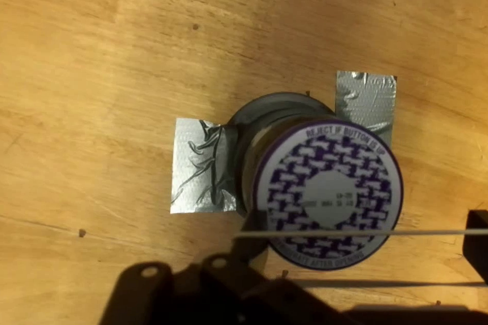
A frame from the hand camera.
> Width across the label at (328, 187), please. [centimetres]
~6cm
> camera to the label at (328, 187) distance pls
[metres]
~0.16m
